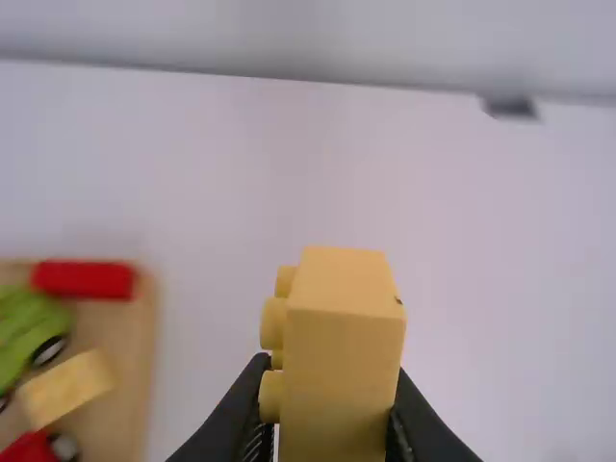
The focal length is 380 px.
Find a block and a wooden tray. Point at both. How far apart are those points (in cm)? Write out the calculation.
Block: pixel (82, 377), depth ≈ 25.6 cm
Wooden tray: pixel (108, 425), depth ≈ 26.4 cm
Gap across the image ≈ 4.0 cm
Depth gap = 26.4 − 25.6 = 0.8 cm
Total distance = √(gap across the image² + depth gap²) = √(4.0² + 0.8²) = 4.1 cm
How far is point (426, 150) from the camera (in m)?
0.392
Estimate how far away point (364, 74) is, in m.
0.415
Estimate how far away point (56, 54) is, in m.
0.391
